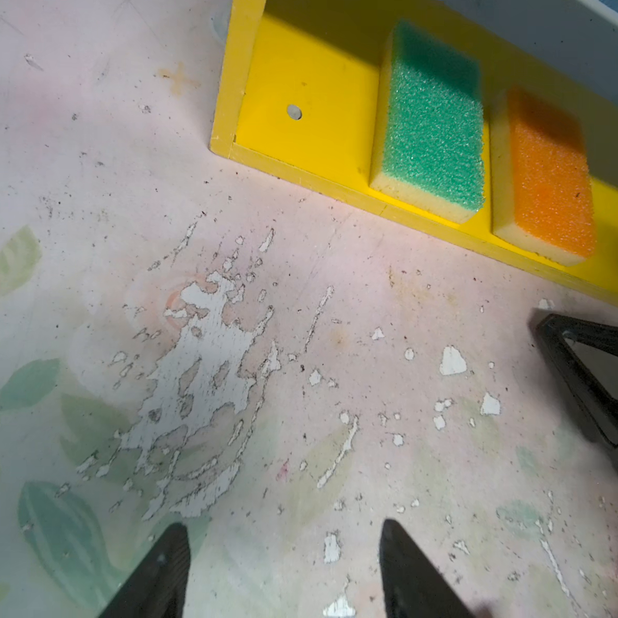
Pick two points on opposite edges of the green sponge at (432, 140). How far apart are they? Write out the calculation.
Actual size ≈ 11.5 cm
Edge pixels: (426, 210), (441, 41)
Size in the image = √((441 − 426)² + (210 − 41)²) = 170 px
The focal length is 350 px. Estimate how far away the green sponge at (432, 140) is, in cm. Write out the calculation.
Depth = focal length × actual size / size in the image = 350 × 11.5 / 170 = 23.7 cm
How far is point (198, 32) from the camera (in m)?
0.222
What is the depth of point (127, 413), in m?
0.160
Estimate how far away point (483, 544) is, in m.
0.199
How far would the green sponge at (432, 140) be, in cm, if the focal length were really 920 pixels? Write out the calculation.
Depth = focal length × actual size / size in the image = 920 × 11.5 / 170 = 62.2 cm
